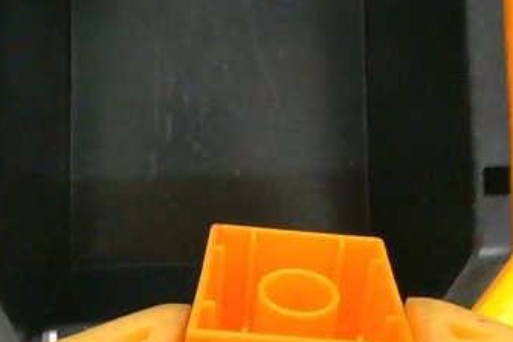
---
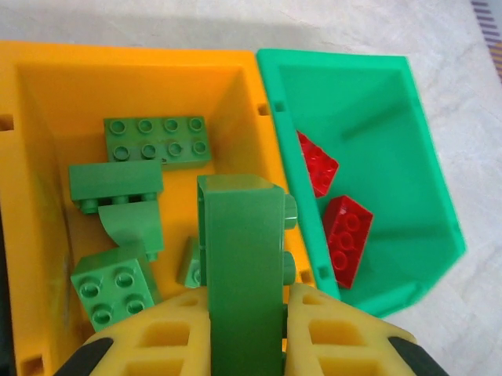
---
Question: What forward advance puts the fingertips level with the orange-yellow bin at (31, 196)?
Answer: 1.3 in

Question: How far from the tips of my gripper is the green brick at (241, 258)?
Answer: 1.1 in

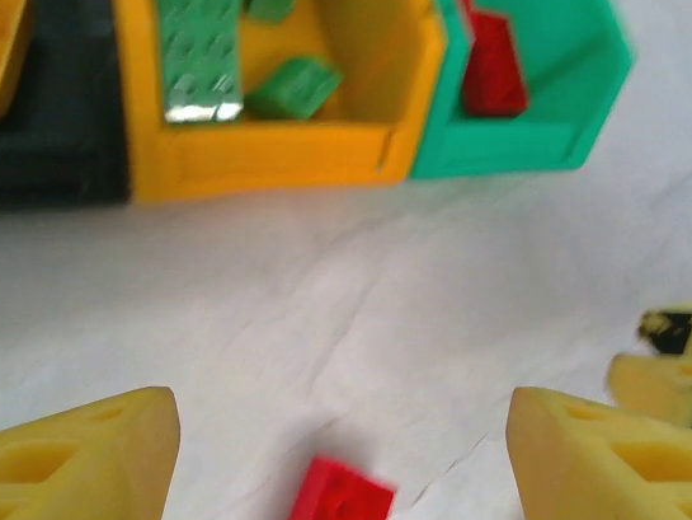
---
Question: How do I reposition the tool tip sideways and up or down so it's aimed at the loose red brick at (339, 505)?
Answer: 0.0 in to the left / 4.2 in down

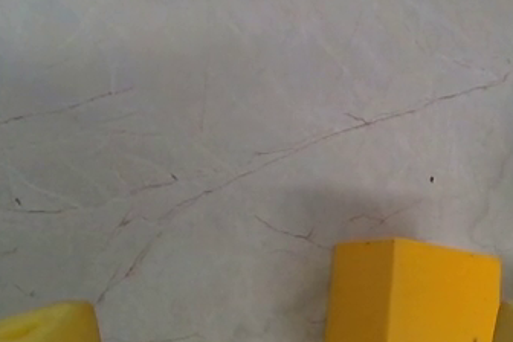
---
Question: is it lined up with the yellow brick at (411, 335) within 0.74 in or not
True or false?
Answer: false

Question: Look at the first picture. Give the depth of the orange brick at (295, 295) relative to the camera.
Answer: 3.7 in

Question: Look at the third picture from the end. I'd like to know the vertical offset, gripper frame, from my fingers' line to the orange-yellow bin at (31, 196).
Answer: 0.8 in up

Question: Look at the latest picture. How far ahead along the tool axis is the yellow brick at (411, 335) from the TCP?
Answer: 1.2 in

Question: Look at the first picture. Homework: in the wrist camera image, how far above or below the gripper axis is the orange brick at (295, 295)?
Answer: 0.2 in up

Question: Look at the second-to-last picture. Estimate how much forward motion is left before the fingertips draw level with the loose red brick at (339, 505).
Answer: 2.2 in

